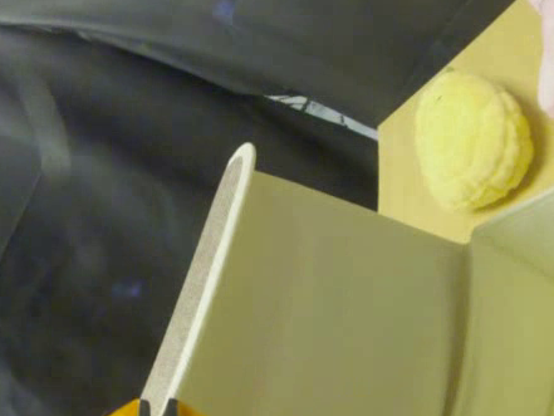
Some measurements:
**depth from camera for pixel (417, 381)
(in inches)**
approx. 7.5 in

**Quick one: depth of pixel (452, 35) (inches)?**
approx. 26.1 in

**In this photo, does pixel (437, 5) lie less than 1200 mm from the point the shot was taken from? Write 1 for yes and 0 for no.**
1

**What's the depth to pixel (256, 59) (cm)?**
approx. 81.6 cm

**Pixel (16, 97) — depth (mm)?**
approx. 678 mm

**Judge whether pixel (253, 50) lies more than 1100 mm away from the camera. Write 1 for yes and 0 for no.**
0

